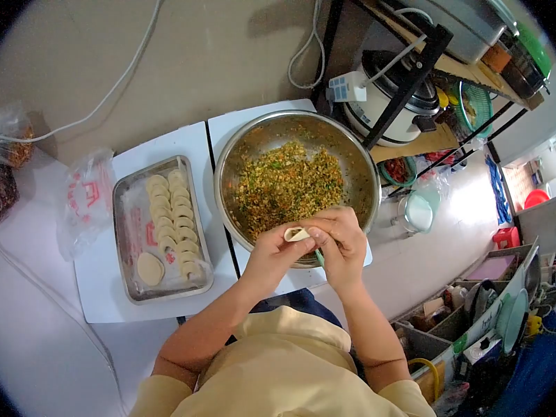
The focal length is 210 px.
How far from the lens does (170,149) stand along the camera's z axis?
0.56 m

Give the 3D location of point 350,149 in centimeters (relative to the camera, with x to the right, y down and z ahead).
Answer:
(17.6, -14.4, 48.6)

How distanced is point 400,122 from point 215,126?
0.52 metres

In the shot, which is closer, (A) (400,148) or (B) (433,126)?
(B) (433,126)

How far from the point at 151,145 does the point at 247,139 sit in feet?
1.09

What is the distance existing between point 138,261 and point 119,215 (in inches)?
5.64

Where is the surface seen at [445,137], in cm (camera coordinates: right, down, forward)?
(68.6, -29.7, 64.0)

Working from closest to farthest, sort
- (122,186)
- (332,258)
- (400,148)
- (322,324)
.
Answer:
(332,258), (322,324), (122,186), (400,148)

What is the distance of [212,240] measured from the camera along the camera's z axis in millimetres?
507

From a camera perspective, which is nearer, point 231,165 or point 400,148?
point 231,165

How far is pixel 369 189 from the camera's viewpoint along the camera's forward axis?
0.46 metres

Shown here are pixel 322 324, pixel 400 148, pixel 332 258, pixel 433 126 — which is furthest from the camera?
pixel 400 148

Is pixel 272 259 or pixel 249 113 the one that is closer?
pixel 272 259

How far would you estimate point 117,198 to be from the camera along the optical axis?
19.14 inches

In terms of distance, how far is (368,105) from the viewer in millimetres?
468

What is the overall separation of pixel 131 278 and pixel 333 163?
0.61 metres

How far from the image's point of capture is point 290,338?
32.4 cm

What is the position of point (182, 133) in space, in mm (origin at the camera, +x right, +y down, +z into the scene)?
(-287, -229, 573)

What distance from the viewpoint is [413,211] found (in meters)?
1.22

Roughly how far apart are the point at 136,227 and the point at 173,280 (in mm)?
186

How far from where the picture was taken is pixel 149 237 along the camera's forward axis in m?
0.50

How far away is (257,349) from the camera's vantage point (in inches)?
10.61

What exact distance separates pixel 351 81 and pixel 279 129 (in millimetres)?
221
